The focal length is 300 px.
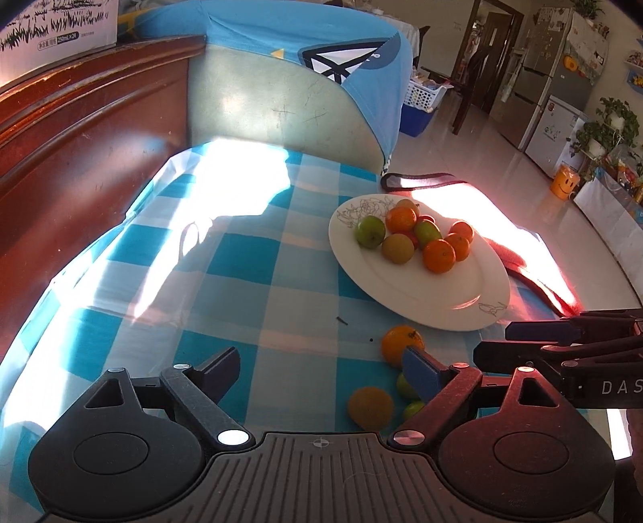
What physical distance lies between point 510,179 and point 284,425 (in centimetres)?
210.4

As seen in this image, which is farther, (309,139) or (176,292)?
(309,139)

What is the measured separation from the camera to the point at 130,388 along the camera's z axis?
7.4 centimetres

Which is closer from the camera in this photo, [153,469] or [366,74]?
[153,469]

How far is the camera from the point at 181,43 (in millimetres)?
243

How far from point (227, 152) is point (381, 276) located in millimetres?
287

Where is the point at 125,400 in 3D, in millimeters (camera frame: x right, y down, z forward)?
(-56, 35, 66)

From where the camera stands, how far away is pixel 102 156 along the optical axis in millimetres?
211

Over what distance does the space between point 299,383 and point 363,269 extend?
0.116 m

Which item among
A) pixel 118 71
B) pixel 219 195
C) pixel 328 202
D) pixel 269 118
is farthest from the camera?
pixel 269 118

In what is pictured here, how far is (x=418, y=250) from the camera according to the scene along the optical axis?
11.91 inches

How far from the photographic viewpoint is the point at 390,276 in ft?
0.880

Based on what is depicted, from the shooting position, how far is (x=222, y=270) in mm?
242

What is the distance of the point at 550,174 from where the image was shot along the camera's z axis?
193.5cm

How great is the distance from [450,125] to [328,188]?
237.5 centimetres

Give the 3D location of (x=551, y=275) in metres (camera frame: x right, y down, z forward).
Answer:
(0.288, -0.003, 0.298)

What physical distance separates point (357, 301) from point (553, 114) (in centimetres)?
299.8

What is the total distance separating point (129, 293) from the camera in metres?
0.209

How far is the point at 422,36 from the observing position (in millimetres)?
1825

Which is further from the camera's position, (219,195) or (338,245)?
(219,195)

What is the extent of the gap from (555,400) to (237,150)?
441 millimetres

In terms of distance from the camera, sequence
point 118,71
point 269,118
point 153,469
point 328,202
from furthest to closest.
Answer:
1. point 269,118
2. point 328,202
3. point 118,71
4. point 153,469

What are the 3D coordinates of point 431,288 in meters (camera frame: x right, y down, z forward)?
(0.101, 0.010, 0.268)
